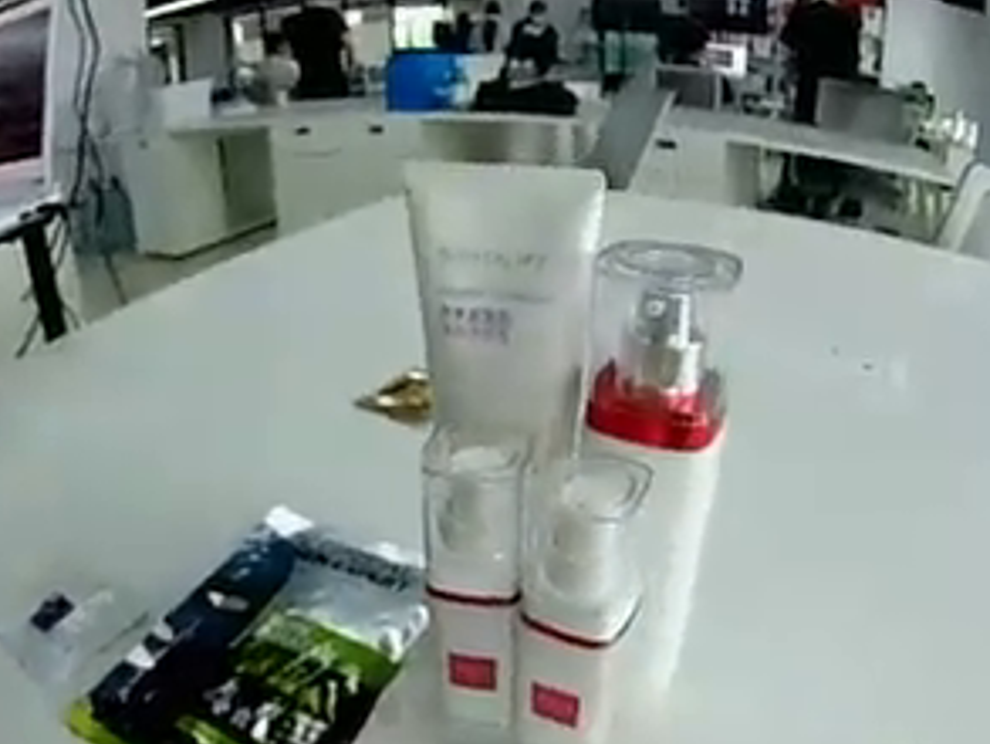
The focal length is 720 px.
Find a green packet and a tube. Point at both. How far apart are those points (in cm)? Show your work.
Green packet: at (244, 694), depth ≈ 26.1 cm
Tube: at (508, 238), depth ≈ 19.7 cm
Difference across the image ≈ 18.5 cm
Depth difference = 26.1 − 19.7 = 6.4 cm
Total distance = √(difference across the image² + depth difference²) = √(18.5² + 6.4²) = 19.6 cm
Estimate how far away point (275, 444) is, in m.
0.435
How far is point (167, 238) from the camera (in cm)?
340.0
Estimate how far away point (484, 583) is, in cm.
19.2
